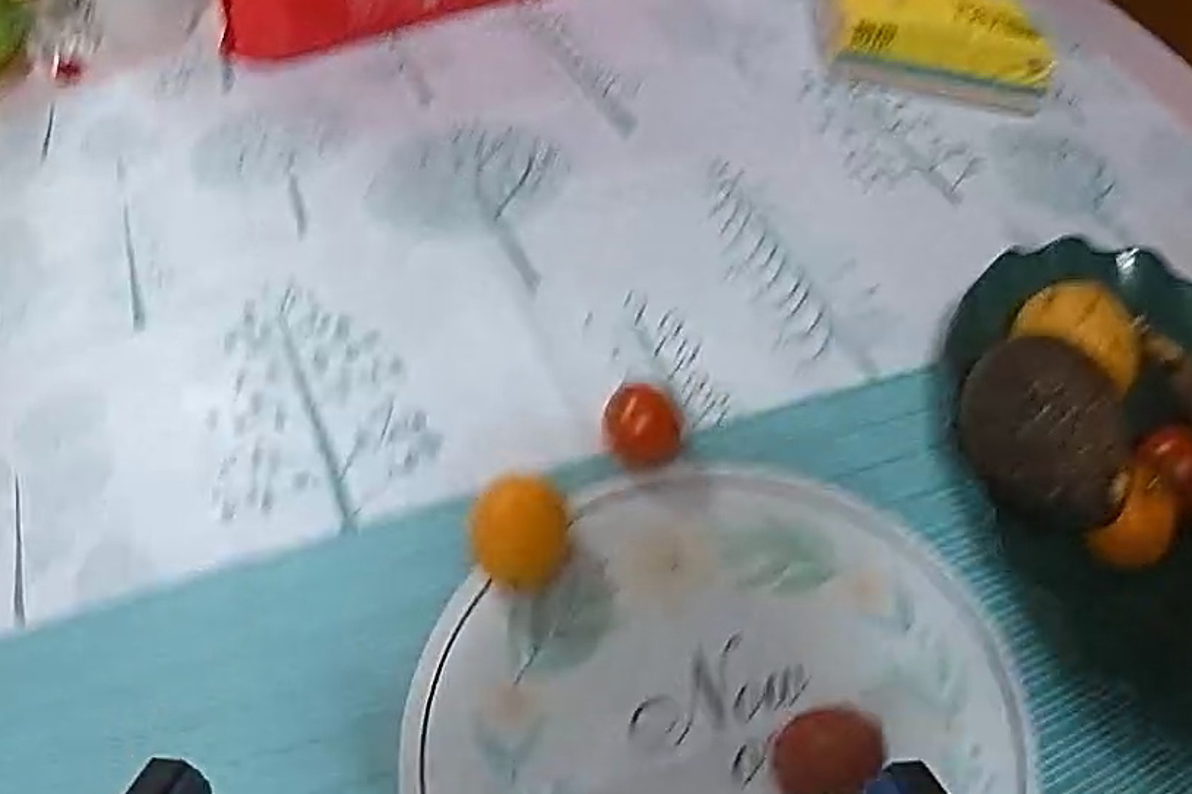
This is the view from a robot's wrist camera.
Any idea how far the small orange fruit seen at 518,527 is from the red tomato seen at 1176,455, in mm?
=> Looks like 247mm.
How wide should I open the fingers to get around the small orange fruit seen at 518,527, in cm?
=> Around 3.0cm across.
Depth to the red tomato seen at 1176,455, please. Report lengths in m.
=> Approximately 0.272m.
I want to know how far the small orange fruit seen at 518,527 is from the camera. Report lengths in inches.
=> Its depth is about 10.6in.
